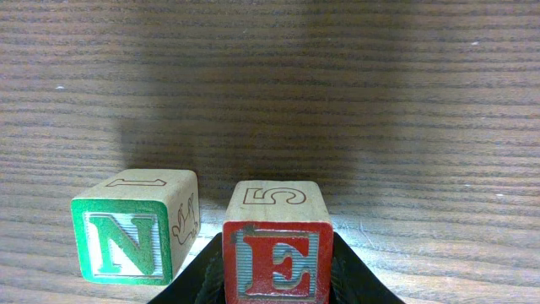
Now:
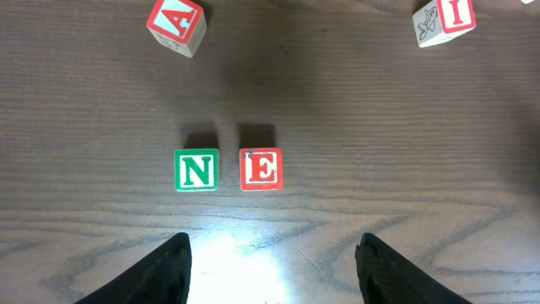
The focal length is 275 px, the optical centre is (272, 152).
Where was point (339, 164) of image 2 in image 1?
[452, 211]
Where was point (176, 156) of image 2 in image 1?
[77, 212]
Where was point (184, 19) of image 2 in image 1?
out of view
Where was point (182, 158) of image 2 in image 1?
[90, 217]
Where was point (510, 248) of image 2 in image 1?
out of view
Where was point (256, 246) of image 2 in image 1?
out of view
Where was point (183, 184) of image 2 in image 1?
[98, 270]
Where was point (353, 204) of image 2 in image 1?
[469, 290]
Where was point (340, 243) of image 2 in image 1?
out of view
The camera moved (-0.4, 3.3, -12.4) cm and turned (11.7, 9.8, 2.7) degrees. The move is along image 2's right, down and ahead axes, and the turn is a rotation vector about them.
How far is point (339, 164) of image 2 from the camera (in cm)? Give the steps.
Match in image 1: (452, 211)
Lens distortion: small
Corrected for the turn = (452, 211) rotated by (-11.7, -9.8, -2.7) degrees = (403, 257)
Disparity in y = 257 − 164 = 93 px
Pixels from centre = 257 − 152 = 105 px
Depth = (focal length × move down − pixels from centre × move ahead) ÷ disparity = (275 × 3.3 − 105 × (-12.4)) ÷ 93 = (907.5 − (-1302)) ÷ 93 = 2209.5 ÷ 93 = 23.8 cm
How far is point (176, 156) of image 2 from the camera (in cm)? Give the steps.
Match in image 1: (77, 212)
Lens distortion: small
Corrected for the turn = (77, 212) rotated by (-11.7, -9.8, -2.7) degrees = (-20, 304)
Disparity in x = -20 − 176 = -196 px
Pixels from centre = -20 − 272 = -292 px
Depth = (focal length × move right − pixels from centre × move ahead) ÷ disparity = (275 × (-0.4) − (-292) × (-12.4)) ÷ (-196) = (-110 − 3620.8) ÷ (-196) = -3730.8 ÷ (-196) = 19.0 cm
